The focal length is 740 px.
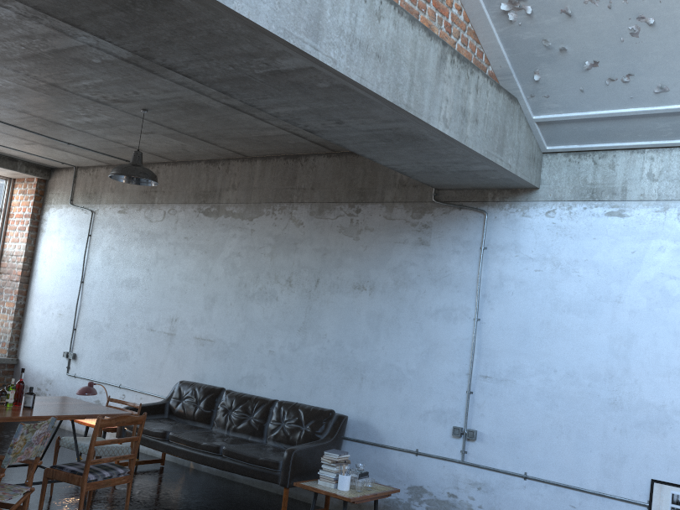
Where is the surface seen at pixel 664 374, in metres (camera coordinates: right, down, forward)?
(2.68, 0.99, 6.15)

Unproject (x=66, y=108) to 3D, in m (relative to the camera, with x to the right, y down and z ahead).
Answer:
(-2.96, -1.59, 8.05)

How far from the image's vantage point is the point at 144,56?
461 cm

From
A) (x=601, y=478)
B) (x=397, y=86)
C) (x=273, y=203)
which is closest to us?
(x=397, y=86)

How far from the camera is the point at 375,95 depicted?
4.82 m

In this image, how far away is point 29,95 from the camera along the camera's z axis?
7.67 meters

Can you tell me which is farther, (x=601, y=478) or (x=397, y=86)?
(x=601, y=478)

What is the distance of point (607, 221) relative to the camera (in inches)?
260

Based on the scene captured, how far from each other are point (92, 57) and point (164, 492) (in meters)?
4.41

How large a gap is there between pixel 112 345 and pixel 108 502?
11.8 feet

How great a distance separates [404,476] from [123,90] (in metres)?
4.65

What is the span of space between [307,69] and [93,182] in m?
7.66

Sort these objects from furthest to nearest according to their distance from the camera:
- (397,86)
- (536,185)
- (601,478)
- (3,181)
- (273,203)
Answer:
(3,181) → (273,203) → (536,185) → (601,478) → (397,86)

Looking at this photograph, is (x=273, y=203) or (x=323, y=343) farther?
(x=273, y=203)

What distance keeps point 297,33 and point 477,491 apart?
4.70m

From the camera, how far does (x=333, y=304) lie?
8.26 metres

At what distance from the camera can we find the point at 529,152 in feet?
22.3

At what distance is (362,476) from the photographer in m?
7.12

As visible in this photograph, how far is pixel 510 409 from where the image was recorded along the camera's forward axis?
689cm

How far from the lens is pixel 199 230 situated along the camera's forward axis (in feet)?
31.9

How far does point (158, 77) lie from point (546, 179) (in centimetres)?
368

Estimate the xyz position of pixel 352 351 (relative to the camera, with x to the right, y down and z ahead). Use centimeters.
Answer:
(14, 104, 802)

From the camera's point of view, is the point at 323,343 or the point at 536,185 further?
the point at 323,343
